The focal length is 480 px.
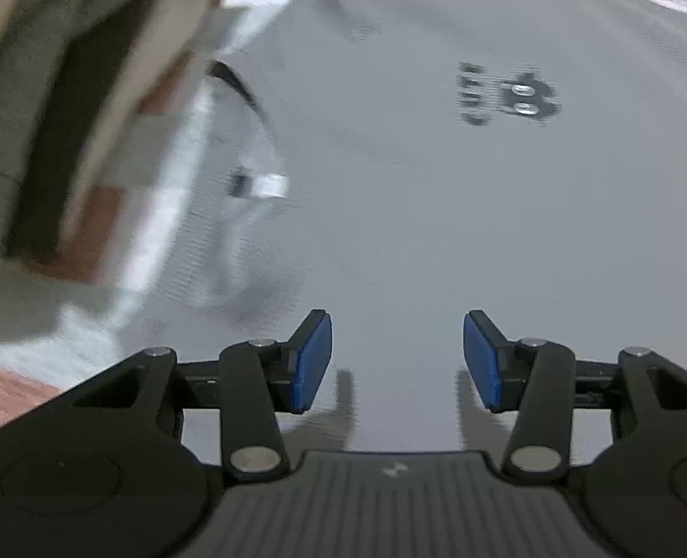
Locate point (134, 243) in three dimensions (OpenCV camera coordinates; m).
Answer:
(-0.124, -0.018, 0.263)

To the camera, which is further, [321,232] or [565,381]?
[321,232]

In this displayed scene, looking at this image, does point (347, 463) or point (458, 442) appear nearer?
point (347, 463)

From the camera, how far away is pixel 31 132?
205 mm

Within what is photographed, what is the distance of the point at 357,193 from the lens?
0.25 metres

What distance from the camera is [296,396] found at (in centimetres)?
9.9

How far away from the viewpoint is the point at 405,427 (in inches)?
7.82

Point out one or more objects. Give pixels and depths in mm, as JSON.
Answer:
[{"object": "gray shirt", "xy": [516, 173], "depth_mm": 248}]

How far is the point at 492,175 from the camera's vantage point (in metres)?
0.25

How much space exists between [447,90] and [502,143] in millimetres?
54

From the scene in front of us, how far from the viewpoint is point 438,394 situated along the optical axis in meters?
0.20

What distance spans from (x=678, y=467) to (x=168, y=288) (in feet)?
0.80

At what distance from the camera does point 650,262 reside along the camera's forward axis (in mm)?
215

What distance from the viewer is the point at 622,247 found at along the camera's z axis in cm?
22.1

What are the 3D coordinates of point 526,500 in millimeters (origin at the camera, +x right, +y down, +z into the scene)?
(23, 30, 54)

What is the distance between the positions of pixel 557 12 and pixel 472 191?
7.55 inches

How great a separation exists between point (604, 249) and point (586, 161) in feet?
0.20

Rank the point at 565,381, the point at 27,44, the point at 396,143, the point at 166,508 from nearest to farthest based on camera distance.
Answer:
the point at 166,508, the point at 565,381, the point at 27,44, the point at 396,143
